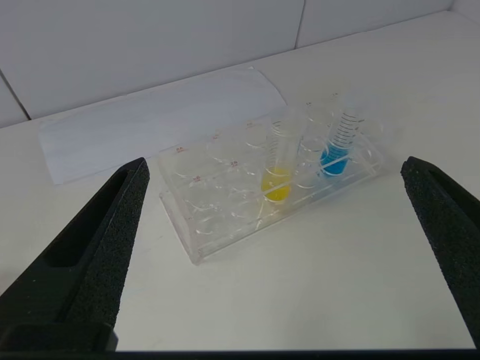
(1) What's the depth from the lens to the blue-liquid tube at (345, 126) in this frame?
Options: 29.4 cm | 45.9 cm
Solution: 29.4 cm
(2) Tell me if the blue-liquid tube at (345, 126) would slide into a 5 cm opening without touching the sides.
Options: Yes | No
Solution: Yes
